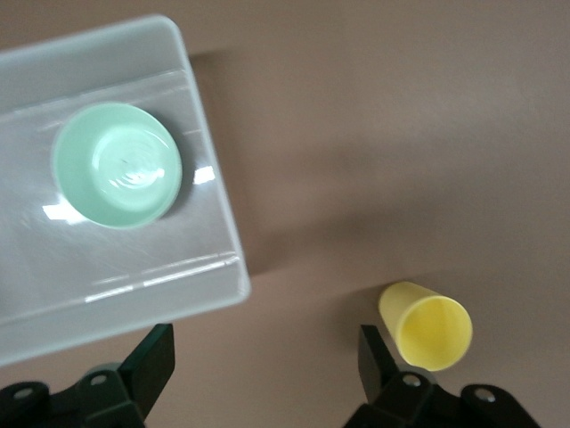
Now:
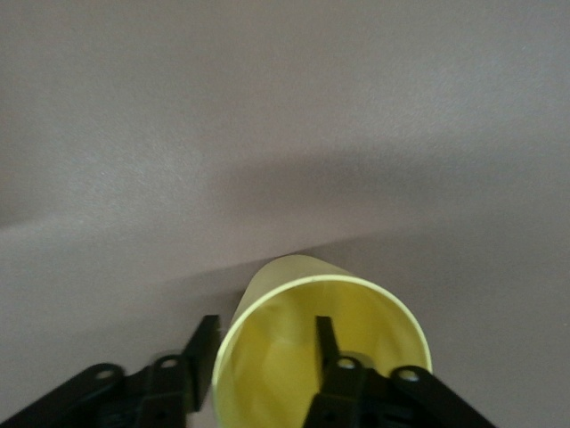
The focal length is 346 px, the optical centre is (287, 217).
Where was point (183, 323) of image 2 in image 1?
[348, 315]
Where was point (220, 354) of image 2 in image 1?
[399, 325]
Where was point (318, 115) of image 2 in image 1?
[412, 220]
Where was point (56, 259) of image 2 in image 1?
[294, 287]
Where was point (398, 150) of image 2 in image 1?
[449, 234]
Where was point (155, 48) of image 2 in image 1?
[341, 193]
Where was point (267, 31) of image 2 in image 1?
[390, 183]
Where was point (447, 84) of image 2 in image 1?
[472, 203]
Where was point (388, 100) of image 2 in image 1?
[445, 211]
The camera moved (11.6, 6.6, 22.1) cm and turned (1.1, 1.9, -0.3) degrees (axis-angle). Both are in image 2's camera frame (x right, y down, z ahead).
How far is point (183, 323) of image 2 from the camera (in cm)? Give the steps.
Same point in image 1: (348, 315)
Lens distortion: small
With the camera's turn undone = (348, 315) rotated by (-1.1, -1.9, 0.3) degrees = (336, 322)
Parallax in x = 336 − 183 = 153 px
Pixels from centre = 336 − 287 = 49 px
Depth = (focal length × move right − pixels from centre × move ahead) ÷ parallax = (346 × 11.6 − 49 × 22.1) ÷ 153 = (4013.6 − 1082.9) ÷ 153 = 2930.7 ÷ 153 = 19.2 cm
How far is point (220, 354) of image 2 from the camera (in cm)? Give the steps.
Same point in image 1: (399, 325)
Lens distortion: small
With the camera's turn undone = (399, 325) rotated by (-1.1, -1.9, 0.3) degrees = (387, 332)
Parallax in x = 387 − 220 = 167 px
Pixels from centre = 387 − 287 = 100 px
Depth = (focal length × move right − pixels from centre × move ahead) ÷ parallax = (346 × 11.6 − 100 × 22.1) ÷ 167 = (4013.6 − 2210) ÷ 167 = 1803.6 ÷ 167 = 10.8 cm
